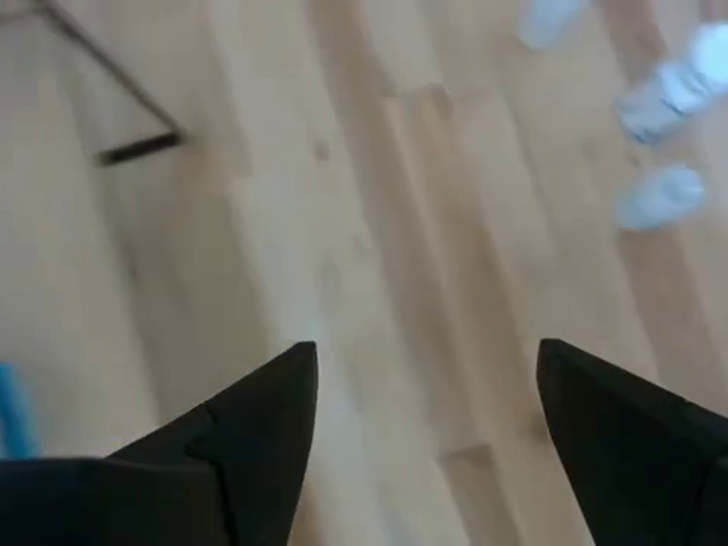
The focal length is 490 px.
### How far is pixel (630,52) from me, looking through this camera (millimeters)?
372

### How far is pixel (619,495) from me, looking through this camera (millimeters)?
74

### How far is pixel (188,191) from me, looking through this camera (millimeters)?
368

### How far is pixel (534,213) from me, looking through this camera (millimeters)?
359

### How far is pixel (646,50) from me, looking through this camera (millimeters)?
371

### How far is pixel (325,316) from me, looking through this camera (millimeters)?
354

